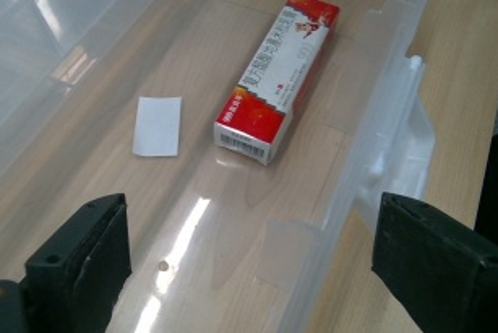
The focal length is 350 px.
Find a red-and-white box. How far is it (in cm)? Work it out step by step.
Pixel: (255, 116)
Endpoints: (250, 62), (304, 88)
Apparent size = √((304 - 250)² + (88 - 62)²) = 60 px
Real size ≈ 4.2 cm
Distance = focal length · real size / apparent size = 350 · 4.2 / 60 = 24.5 cm
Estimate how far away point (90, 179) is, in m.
0.245
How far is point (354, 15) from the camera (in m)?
0.305
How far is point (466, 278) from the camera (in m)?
0.068
